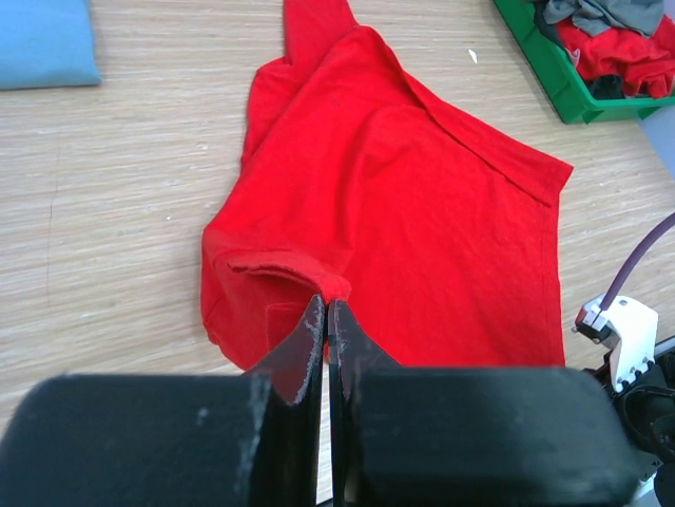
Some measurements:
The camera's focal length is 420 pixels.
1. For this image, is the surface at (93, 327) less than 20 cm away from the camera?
no
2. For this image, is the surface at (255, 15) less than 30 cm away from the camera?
no
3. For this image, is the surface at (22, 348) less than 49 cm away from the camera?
yes
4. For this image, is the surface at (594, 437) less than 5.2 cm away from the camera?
yes
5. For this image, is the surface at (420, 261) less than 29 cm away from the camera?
no
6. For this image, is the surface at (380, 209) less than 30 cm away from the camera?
no
